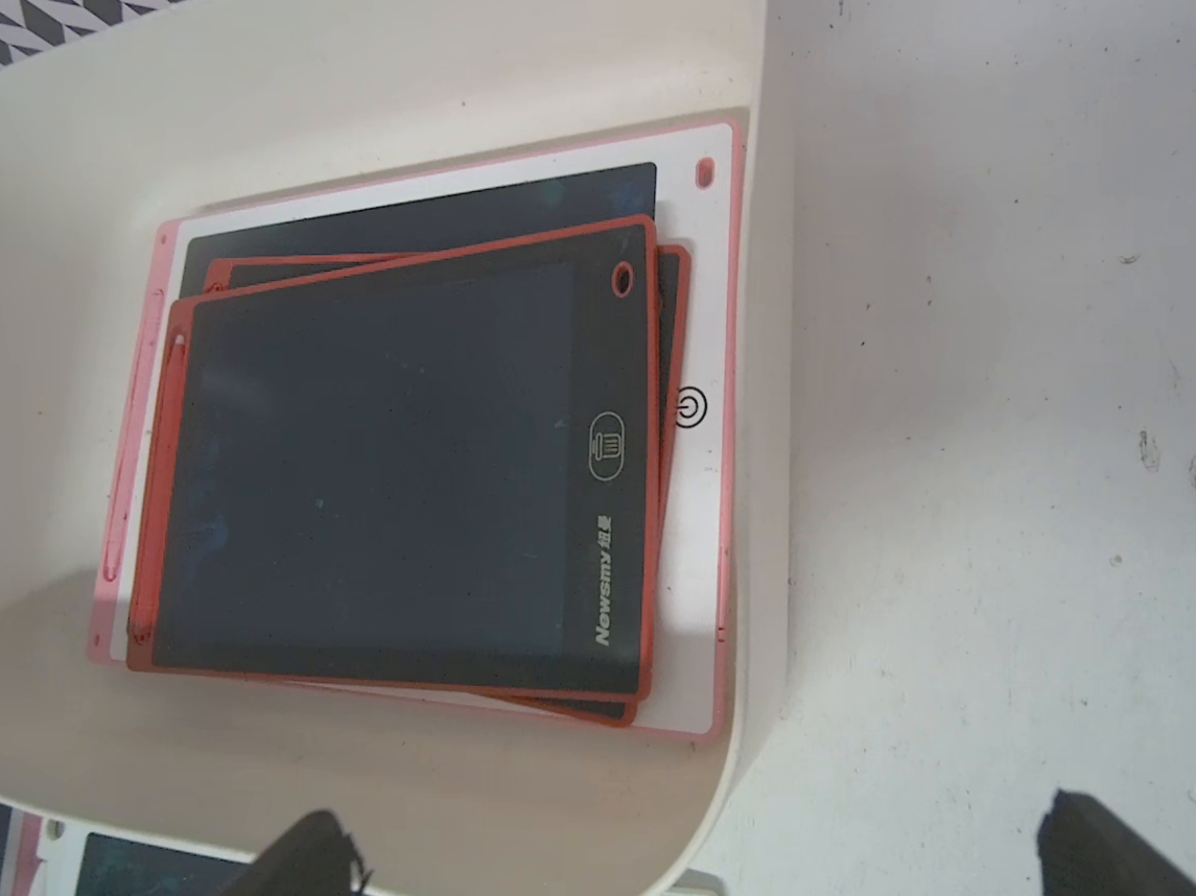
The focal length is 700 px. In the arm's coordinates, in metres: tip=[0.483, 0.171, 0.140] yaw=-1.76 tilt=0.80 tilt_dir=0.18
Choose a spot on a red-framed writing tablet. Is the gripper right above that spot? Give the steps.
Red-framed writing tablet: pixel (399, 469)
Where the gripper would land: (776, 732)
Error right in the image ≈ -0.125 m
Error up in the image ≈ 0.079 m
Image right, in the arm's axes = (cos(yaw), sin(yaw)) = (cos(-1.76), sin(-1.76)) = (-0.188, -0.982)
Image up, in the arm's axes = (-sin(yaw), cos(yaw)) = (0.982, -0.188)
Move = error right * image right + error up * image up = -0.125 * (-0.188, -0.982) + 0.079 * (0.982, -0.188) = (0.101, 0.108) m
Goal = tip + move = (0.483, 0.171) + (0.101, 0.108) = (0.584, 0.279) m
Distance to move = sqrt(0.101^2 + 0.108^2) = 0.148 m
Lined up (within 0.02 m)? 0.148 >= 0.02, so no
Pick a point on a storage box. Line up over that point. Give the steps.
Storage box: pixel (355, 44)
Where the gripper would land: (776, 732)
Error right in the image ≈ -0.132 m
Error up in the image ≈ 0.220 m
Image right, in the arm's axes = (cos(yaw), sin(yaw)) = (cos(-1.76), sin(-1.76)) = (-0.188, -0.982)
Image up, in the arm's axes = (-sin(yaw), cos(yaw)) = (0.982, -0.188)
Move = error right * image right + error up * image up = -0.132 * (-0.188, -0.982) + 0.220 * (0.982, -0.188) = (0.241, 0.088) m
Goal = tip + move = (0.483, 0.171) + (0.241, 0.088) = (0.724, 0.259) m
Distance to move = sqrt(0.241^2 + 0.088^2) = 0.257 m
Lined up already (within 0.02 m)? 0.257 >= 0.02, so no
